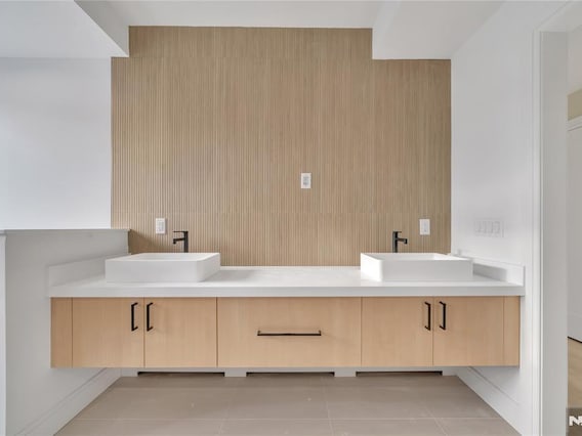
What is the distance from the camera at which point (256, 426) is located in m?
1.63

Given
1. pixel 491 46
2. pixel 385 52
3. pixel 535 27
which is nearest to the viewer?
pixel 535 27

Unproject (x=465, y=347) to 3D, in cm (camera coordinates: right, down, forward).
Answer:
(86, 63, 146)

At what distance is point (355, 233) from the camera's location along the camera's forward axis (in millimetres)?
2203

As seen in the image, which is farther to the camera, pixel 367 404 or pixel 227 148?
pixel 227 148

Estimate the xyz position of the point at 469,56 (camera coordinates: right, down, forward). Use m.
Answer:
(1.18, -1.06, 1.96)

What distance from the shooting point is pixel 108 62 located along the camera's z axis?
7.36 feet

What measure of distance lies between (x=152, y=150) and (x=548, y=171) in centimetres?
238

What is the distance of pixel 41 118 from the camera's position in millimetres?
2248

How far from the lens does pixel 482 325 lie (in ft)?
4.82

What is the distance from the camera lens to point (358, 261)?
220 cm

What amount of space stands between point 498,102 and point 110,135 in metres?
2.53

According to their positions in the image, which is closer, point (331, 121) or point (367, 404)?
point (367, 404)

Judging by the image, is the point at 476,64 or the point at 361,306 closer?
the point at 361,306

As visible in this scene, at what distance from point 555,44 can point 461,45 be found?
28.4 inches

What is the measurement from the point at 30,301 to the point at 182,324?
674 mm

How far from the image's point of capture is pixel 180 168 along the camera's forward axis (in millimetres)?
2226

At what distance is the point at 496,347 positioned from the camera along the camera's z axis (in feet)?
4.83

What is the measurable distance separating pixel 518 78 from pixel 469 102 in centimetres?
44

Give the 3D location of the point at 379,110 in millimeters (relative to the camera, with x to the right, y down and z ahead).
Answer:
(648, -786, 2194)

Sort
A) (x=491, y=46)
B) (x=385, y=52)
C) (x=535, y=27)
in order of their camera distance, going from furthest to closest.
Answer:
(x=385, y=52)
(x=491, y=46)
(x=535, y=27)

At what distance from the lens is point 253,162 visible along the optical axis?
7.25 feet

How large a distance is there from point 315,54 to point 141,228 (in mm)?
1764
